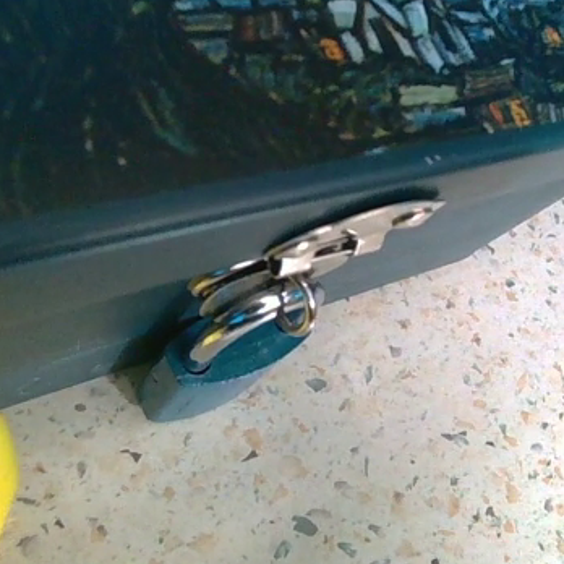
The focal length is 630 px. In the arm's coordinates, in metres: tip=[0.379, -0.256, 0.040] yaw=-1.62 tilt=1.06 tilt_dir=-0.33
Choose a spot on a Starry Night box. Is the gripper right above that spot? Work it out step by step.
Starry Night box: pixel (276, 25)
Spot straight below the gripper: (249, 473)
Error right in the image: about -0.026 m, after correcting for the viewing angle (in raw pixels, the point is right of the landing spot)
Error up in the image: about 0.035 m
Image right, in the arm's axes = (cos(yaw), sin(yaw)) = (cos(-1.62), sin(-1.62)) = (-0.049, -0.999)
Image up, in the arm's axes = (-sin(yaw), cos(yaw)) = (0.999, -0.049)
Move = error right * image right + error up * image up = -0.026 * (-0.049, -0.999) + 0.035 * (0.999, -0.049) = (0.036, 0.024) m
Target = tip + move = (0.379, -0.256) + (0.036, 0.024) = (0.415, -0.232) m
Length of the move = sqrt(0.036^2 + 0.024^2) = 0.043 m
Lined up (within 0.02 m)? 0.043 >= 0.02, so no
